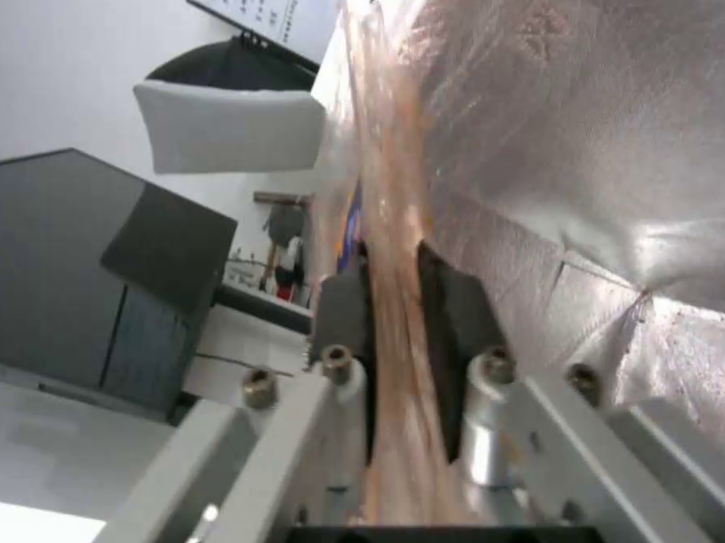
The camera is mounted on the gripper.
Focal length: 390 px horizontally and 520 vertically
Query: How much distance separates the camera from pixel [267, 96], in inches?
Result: 53 inches.
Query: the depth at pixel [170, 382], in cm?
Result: 72 centimeters.
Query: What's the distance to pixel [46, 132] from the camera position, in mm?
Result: 2333 millimeters.
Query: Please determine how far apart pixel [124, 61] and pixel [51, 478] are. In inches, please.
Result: 89 inches.
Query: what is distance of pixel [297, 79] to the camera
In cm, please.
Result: 153 centimeters.
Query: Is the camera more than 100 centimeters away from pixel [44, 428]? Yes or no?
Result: No.
